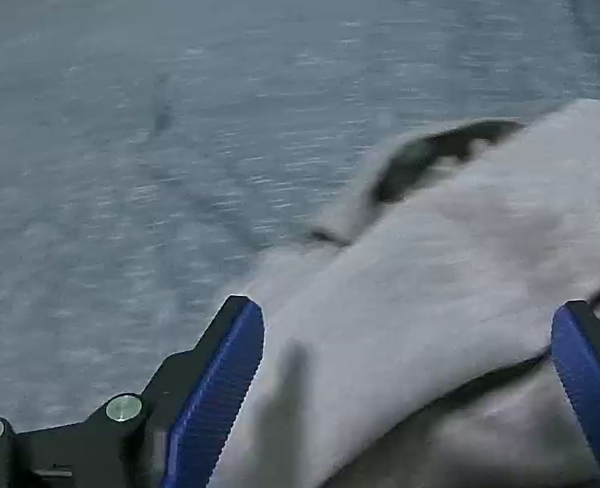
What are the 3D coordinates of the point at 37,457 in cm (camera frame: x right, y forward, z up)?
(-4.6, 7.4, -3.7)

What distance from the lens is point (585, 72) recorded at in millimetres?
341

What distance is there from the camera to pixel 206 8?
0.465 metres

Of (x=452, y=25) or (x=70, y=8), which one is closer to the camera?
(x=452, y=25)

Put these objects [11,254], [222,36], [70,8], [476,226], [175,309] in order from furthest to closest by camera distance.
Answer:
1. [70,8]
2. [222,36]
3. [11,254]
4. [175,309]
5. [476,226]

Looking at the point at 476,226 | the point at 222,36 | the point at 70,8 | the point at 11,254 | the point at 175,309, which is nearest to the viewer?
the point at 476,226

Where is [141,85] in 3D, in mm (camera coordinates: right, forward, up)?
(-144, 422, 133)

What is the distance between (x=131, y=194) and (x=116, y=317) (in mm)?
94

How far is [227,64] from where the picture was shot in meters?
0.414

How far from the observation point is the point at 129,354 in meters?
0.296

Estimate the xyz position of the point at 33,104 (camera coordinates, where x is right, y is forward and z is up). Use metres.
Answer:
(-0.269, 0.444, 0.123)

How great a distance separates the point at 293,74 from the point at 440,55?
0.119 m

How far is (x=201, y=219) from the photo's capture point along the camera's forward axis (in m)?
0.335

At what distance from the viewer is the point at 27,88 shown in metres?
0.460

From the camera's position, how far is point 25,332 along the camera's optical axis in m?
0.317

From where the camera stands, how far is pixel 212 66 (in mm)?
416

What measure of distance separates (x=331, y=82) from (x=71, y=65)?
0.279 meters

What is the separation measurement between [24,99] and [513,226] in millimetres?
470

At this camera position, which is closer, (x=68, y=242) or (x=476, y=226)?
(x=476, y=226)

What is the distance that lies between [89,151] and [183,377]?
35.0 cm

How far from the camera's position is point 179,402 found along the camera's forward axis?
0.083 meters

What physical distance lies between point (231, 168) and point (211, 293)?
0.094 m

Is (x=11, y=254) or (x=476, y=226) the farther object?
(x=11, y=254)
